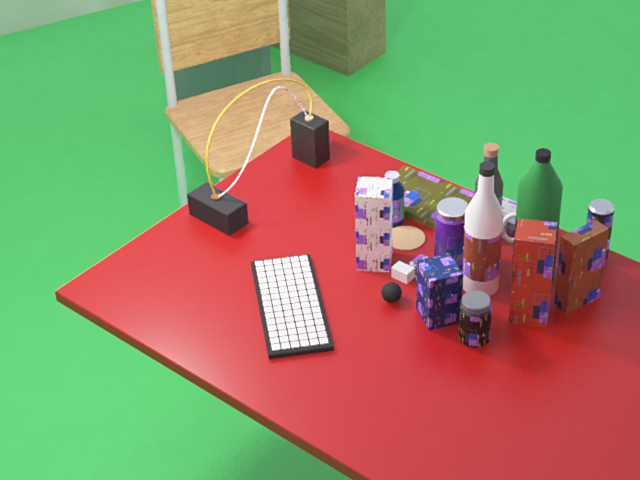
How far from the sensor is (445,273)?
2509 mm

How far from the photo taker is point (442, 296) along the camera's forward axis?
2525mm

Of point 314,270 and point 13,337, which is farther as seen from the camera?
point 13,337

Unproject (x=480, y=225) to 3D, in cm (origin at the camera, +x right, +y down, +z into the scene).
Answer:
(31.7, -2.9, 253.7)

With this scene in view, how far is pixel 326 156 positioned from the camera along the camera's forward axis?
3044 millimetres

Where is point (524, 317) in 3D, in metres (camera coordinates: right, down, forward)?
(0.407, 0.154, 2.561)

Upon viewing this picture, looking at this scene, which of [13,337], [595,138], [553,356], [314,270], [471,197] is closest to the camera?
[553,356]

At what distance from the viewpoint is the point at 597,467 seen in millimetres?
2271

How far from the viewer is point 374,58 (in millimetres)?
4963

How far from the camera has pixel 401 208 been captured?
2820 mm

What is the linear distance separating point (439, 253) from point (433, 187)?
279 mm

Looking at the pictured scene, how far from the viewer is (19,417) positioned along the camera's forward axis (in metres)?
3.50

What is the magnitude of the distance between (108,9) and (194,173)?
130.4cm

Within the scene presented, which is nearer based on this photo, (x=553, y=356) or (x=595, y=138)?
(x=553, y=356)

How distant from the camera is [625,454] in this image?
2293 mm

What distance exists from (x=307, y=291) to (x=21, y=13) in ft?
9.83

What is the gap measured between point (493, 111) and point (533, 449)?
249.9cm
